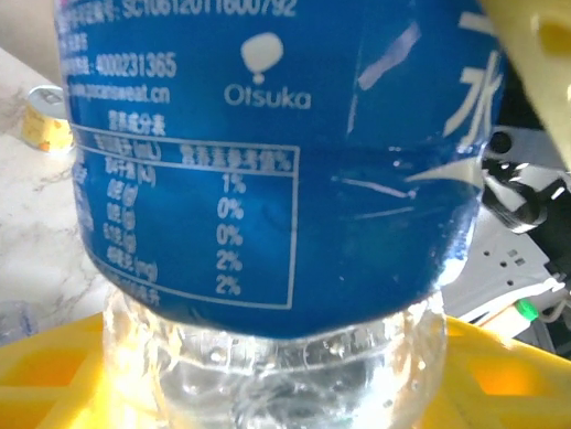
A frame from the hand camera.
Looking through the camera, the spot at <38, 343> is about 7.4 centimeters away.
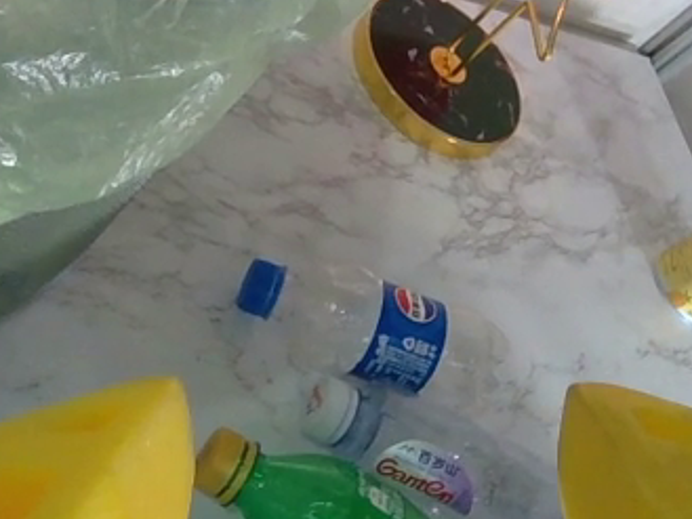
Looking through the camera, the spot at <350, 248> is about 54.1 centimeters away.
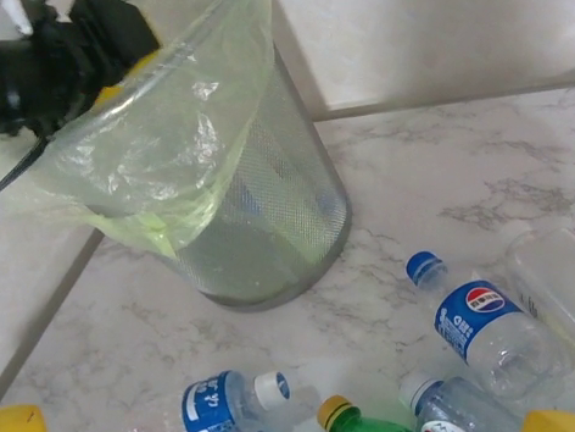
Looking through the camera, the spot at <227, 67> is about 34.9 centimeters away.
